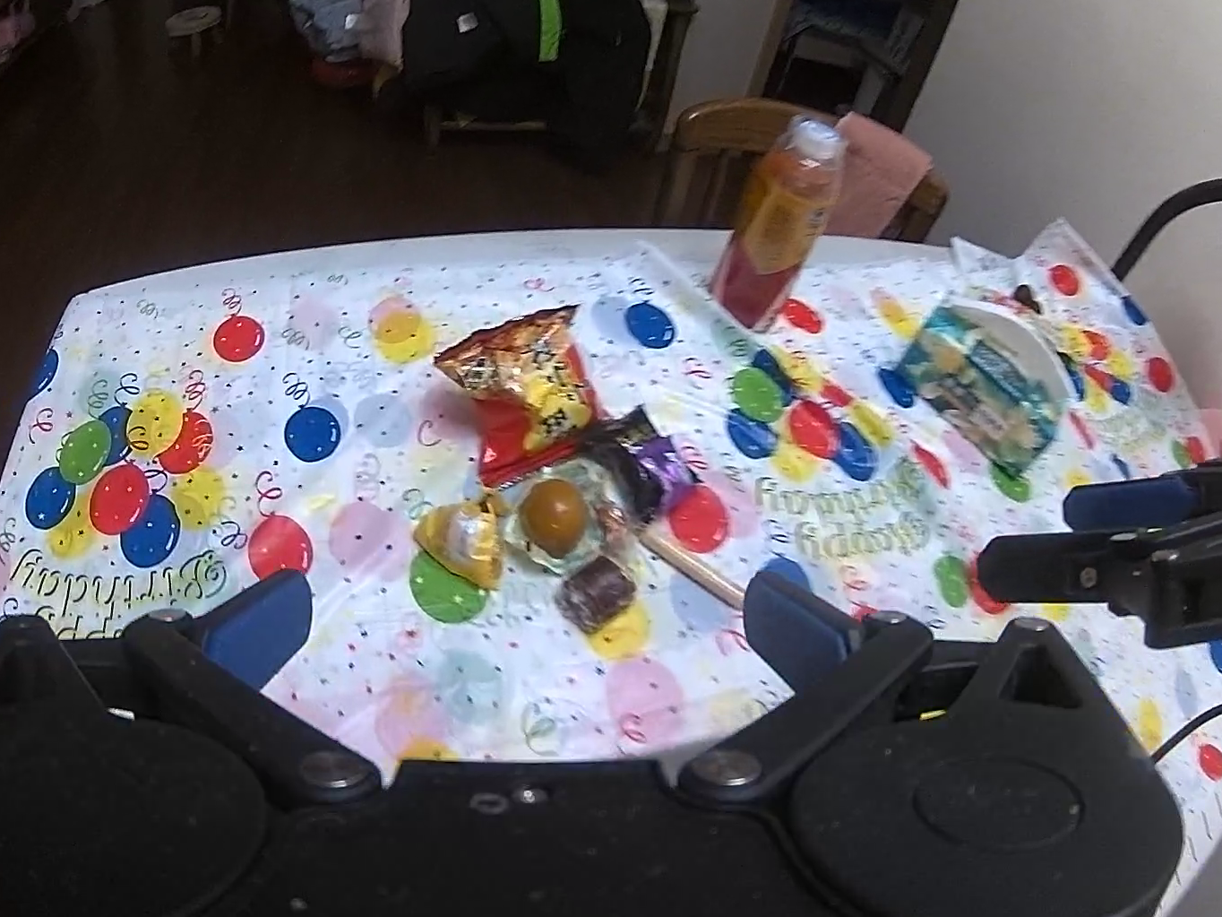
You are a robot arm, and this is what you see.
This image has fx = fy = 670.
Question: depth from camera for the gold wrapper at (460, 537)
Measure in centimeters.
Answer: 36.0 centimeters.

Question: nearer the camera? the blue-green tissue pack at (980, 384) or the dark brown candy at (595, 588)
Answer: The dark brown candy.

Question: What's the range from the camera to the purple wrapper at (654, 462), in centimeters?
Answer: 41.1 centimeters.

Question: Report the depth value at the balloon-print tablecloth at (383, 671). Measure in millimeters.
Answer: 338 millimeters.

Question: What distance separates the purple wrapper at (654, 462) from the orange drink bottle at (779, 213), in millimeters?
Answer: 219 millimeters.

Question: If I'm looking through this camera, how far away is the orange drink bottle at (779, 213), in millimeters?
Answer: 462 millimeters.

